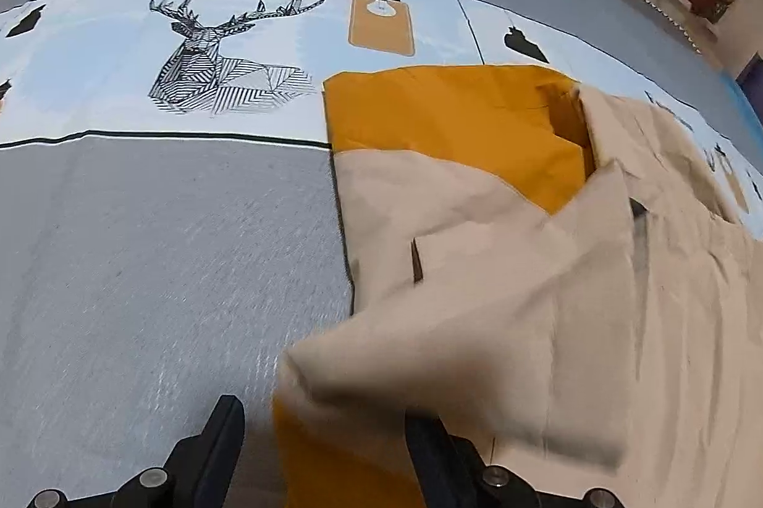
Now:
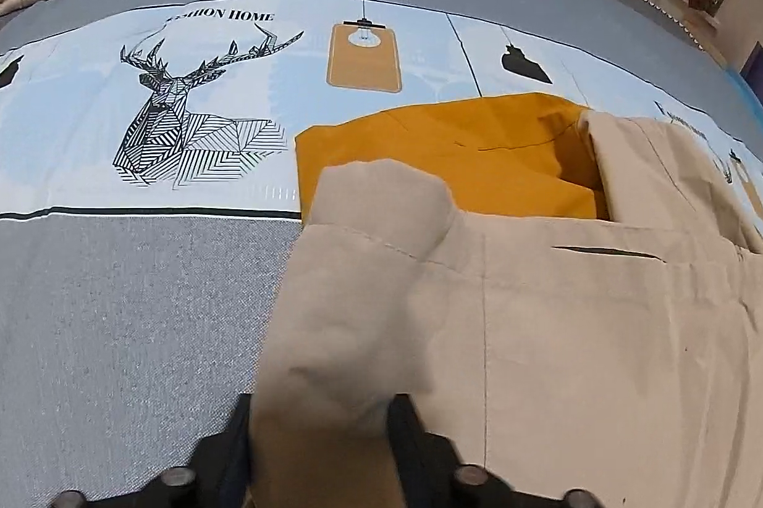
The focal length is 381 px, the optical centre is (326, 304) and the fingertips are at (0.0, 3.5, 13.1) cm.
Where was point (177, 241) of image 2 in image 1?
[215, 161]
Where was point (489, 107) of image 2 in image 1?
[491, 73]
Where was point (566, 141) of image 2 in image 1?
[559, 107]
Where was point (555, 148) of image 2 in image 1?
[549, 113]
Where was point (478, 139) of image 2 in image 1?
[481, 99]
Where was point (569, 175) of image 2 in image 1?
[560, 133]
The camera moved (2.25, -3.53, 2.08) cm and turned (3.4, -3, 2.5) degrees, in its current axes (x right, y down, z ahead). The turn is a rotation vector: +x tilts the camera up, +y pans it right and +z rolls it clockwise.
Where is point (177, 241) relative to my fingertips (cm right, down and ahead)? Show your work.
Match in image 1: (215, 161)
Lens distortion: small
Corrected for the turn = (215, 161) rotated by (-3.4, 3, -2.5) degrees = (233, 192)
Shift in x = 233 − 177 = 56 px
Pixels from centre = 233 − 326 = -93 px
Depth = (focal length × move right − pixels from centre × move ahead) / shift = (381 × 2.25 − (-93) × 2.08) / 56 = (857.25 − (-193.44)) / 56 = 1050.69 / 56 = 18.8 cm
Right of the camera ≈ -7.8 cm
Down from the camera ≈ -3.3 cm
From the fingertips = (right, down, depth) − fingertips = (-7.8, -3.3, 18.8) − (0.0, 3.5, 13.1) = (-7.8, -6.8, 5.7) cm
Would closing now pinch that exact spot? no
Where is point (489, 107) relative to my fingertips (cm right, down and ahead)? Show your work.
Match in image 1: (491, 73)
Lens distortion: too large to triangulate
Depth by eye ≈ 22.1 cm
Right of the camera ≈ 11.3 cm
Down from the camera ≈ -13.7 cm
From the fingertips = (right, down, depth) − fingertips = (11.3, -13.7, 22.1) − (0.0, 3.5, 13.1) = (11.3, -17.2, 9.0) cm
Would closing now pinch that exact spot? no
